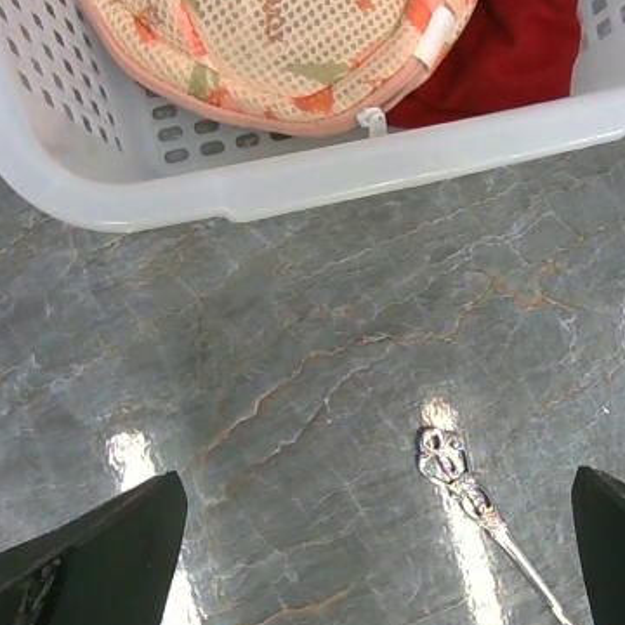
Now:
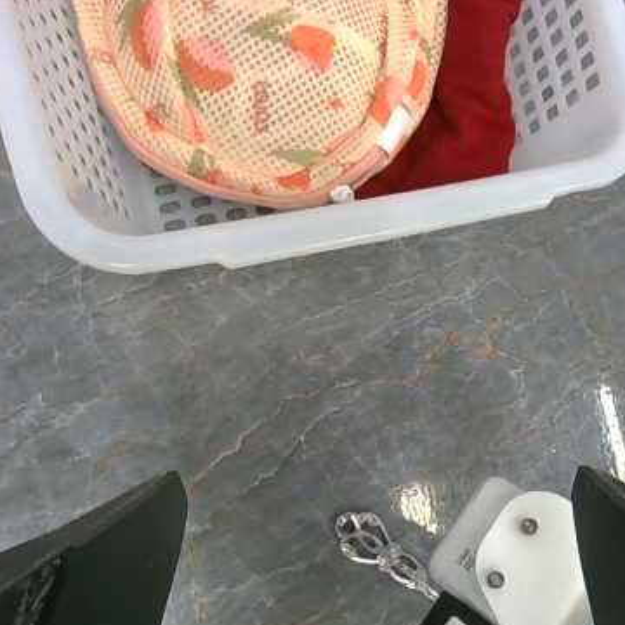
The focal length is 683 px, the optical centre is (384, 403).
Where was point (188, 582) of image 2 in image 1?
[204, 558]
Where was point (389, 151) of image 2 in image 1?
[429, 63]
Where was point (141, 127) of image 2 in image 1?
[130, 36]
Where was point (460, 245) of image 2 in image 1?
[508, 174]
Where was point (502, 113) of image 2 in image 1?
[566, 12]
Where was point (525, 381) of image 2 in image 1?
[577, 332]
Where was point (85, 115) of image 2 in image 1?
[61, 22]
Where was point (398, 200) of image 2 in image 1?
[439, 132]
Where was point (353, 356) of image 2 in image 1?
[383, 307]
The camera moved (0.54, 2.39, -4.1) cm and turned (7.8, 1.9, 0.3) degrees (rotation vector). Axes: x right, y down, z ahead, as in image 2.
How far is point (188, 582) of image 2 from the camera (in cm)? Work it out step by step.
Match in image 1: (204, 558)
Lens distortion: small
Corrected for the turn = (204, 558) rotated by (-7.8, -1.9, -0.3) degrees = (172, 663)
Parallax in y = 663 - 582 = 81 px
Pixels from centre = 663 - 403 = 260 px
Depth = (focal length * move down - pixels from centre * move ahead) / parallax = (683 * 2.39 - 260 * (-4.1)) / 81 = (1632.37 - (-1066)) / 81 = 2698.37 / 81 = 33.3 cm
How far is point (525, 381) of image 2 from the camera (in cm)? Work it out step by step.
Match in image 1: (577, 332)
Lens distortion: small
Corrected for the turn = (577, 332) rotated by (-7.8, -1.9, -0.3) degrees = (552, 425)
Parallax in y = 425 - 381 = 44 px
Pixels from centre = 425 - 403 = 22 px
Depth = (focal length * move down - pixels from centre * move ahead) / parallax = (683 * 2.39 - 22 * (-4.1)) / 44 = (1632.37 - (-90.2)) / 44 = 1722.57 / 44 = 39.1 cm
